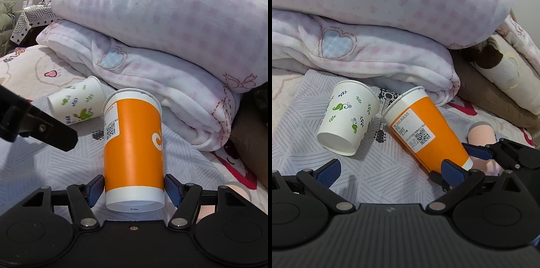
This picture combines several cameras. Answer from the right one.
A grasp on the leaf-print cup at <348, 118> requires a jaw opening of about 5.8 centimetres.
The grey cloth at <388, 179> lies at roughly 20.4 centimetres from the camera.
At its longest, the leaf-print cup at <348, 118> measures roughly 9.8 centimetres.
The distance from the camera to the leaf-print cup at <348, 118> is 17.7 centimetres.
